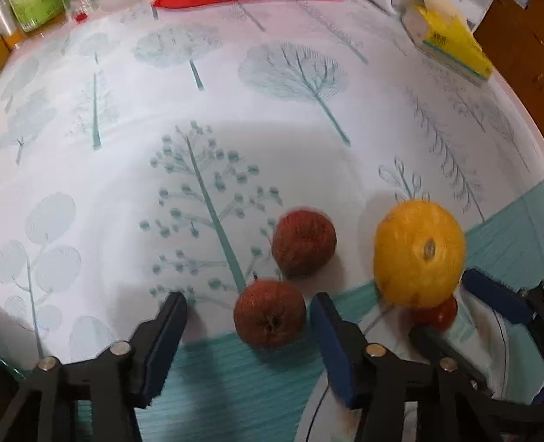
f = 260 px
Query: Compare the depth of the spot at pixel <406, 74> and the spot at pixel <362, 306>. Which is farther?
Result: the spot at pixel <406, 74>
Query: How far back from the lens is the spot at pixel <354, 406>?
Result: about 62 mm
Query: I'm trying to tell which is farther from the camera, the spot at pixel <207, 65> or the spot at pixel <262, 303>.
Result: the spot at pixel <207, 65>
